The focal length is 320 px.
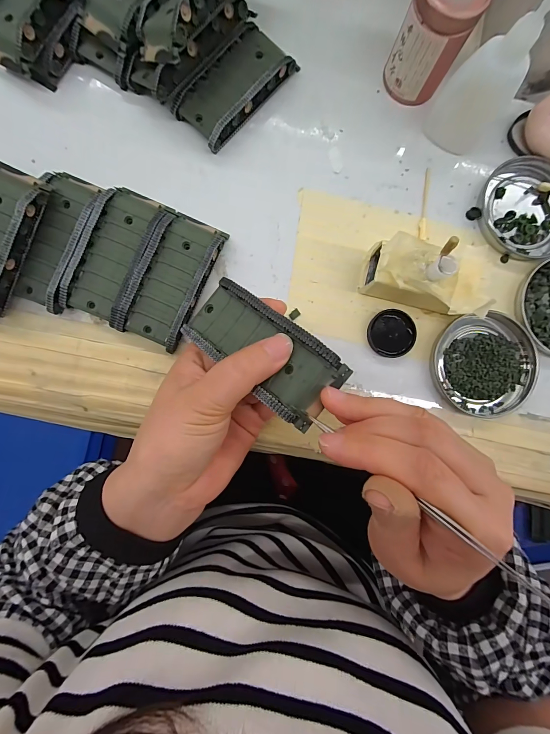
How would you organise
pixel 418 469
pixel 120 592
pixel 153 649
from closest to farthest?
pixel 418 469, pixel 153 649, pixel 120 592

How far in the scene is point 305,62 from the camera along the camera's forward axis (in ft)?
0.842

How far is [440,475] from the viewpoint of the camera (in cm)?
13.1

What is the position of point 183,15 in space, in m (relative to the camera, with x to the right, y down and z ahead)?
(-0.056, -0.217, 0.200)

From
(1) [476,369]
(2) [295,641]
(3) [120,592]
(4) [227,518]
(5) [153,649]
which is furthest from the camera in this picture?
(4) [227,518]

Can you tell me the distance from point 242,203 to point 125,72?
4.83 inches

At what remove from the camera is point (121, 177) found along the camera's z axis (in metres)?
0.248

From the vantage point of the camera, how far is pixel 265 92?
0.243 metres

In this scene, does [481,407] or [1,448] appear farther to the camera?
[1,448]

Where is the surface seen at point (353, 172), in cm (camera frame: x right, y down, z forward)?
(6.2, -15.3, 25.5)

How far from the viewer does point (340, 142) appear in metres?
0.256

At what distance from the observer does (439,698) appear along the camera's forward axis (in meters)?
0.186

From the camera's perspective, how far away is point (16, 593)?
216 millimetres

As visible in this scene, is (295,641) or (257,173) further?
(257,173)

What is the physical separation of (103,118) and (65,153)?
40 millimetres

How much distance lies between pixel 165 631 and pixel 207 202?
0.282 meters

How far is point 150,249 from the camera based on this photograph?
22.5 centimetres

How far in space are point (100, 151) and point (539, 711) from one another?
514 millimetres

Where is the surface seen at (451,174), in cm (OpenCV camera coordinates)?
(14.1, -15.4, 25.9)

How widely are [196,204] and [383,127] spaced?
16.0cm

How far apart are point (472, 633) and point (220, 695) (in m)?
0.140

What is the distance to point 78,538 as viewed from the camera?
0.639 feet

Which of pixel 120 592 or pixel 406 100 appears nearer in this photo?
pixel 120 592
